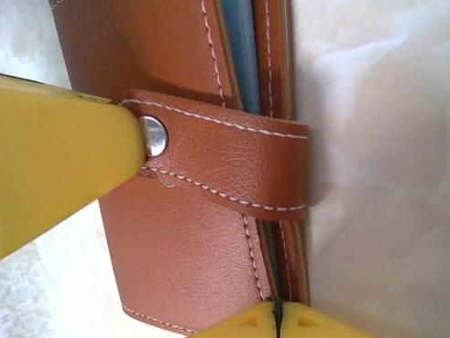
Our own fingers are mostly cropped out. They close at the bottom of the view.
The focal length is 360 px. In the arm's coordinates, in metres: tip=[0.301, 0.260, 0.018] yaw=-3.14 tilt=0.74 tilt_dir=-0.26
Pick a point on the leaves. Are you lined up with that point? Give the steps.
Leaves: pixel (234, 44)
Spot straight below the gripper: (300, 307)
Gap right in the picture ≈ -0.012 m
Gap up in the picture ≈ 0.067 m
Picture right, in the arm's axes = (cos(yaw), sin(yaw)) = (cos(-3.14), sin(-3.14)) = (-1.000, -0.002)
Picture up, in the arm's axes = (-sin(yaw), cos(yaw)) = (0.002, -1.000)
Move = gap right × picture right + gap up × picture up = -0.012 × (-1.000, -0.002) + 0.067 × (0.002, -1.000) = (0.012, -0.067) m
New position = tip + move = (0.301, 0.260) + (0.012, -0.067) = (0.313, 0.193) m
Distance to move = √(0.012² + (-0.067)²) = 0.068 m
Lined up (within 0.02 m)? 0.068 ≥ 0.02, so no
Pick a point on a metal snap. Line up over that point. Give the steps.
Metal snap: pixel (152, 136)
Spot straight below the gripper: (300, 307)
Gap right in the picture ≈ -0.026 m
Gap up in the picture ≈ 0.047 m
Picture right, in the arm's axes = (cos(yaw), sin(yaw)) = (cos(-3.14), sin(-3.14)) = (-1.000, -0.002)
Picture up, in the arm's axes = (-sin(yaw), cos(yaw)) = (0.002, -1.000)
Move = gap right × picture right + gap up × picture up = -0.026 × (-1.000, -0.002) + 0.047 × (0.002, -1.000) = (0.026, -0.047) m
New position = tip + move = (0.301, 0.260) + (0.026, -0.047) = (0.327, 0.213) m
Distance to move = √(0.026² + (-0.047)²) = 0.054 m
Lined up before the move (within 0.02 m)? 0.054 ≥ 0.02, so no
